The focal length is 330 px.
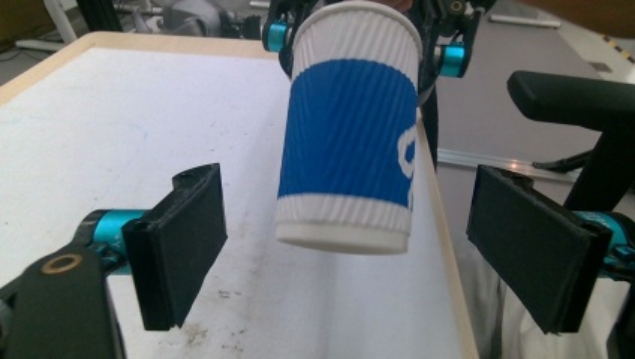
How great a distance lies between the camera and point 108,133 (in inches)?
14.18

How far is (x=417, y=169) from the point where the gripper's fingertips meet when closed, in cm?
24.0

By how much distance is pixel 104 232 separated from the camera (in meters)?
0.076

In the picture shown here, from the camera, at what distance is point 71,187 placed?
11.83 inches

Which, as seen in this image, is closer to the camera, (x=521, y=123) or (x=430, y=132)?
(x=430, y=132)

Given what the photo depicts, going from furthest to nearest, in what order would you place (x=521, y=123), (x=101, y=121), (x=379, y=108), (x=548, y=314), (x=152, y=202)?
(x=521, y=123) → (x=101, y=121) → (x=152, y=202) → (x=379, y=108) → (x=548, y=314)

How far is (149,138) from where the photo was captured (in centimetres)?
35.7

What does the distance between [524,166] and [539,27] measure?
1925mm

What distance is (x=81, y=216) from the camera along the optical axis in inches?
10.93

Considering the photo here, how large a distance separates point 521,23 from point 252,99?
2963 mm

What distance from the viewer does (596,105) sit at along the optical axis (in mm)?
342

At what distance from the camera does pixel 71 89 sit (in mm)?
427

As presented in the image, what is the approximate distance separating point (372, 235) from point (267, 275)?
165 millimetres

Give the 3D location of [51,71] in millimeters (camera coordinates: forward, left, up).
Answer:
(470, 388, 158)

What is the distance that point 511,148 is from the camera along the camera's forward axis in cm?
135.3

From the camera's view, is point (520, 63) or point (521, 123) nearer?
point (521, 123)

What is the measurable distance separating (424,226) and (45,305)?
268 millimetres

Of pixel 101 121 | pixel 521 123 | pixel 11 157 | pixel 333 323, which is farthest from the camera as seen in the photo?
pixel 521 123

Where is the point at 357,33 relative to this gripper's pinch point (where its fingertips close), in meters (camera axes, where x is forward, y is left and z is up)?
(0.002, -0.004, 0.059)

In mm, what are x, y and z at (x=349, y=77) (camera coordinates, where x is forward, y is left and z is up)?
(110, -11, 34)

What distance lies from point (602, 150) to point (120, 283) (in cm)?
52.1

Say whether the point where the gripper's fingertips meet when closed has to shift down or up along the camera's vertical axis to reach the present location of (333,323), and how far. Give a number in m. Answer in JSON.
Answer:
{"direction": "down", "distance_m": 0.091}

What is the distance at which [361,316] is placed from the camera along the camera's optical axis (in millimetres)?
224

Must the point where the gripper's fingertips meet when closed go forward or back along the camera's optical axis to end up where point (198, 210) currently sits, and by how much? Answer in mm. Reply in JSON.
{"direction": "back", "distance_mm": 29}

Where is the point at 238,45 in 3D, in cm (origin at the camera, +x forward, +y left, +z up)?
(54.7, 13.3, 22.6)

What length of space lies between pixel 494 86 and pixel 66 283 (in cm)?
205.1

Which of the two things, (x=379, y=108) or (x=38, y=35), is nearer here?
(x=379, y=108)
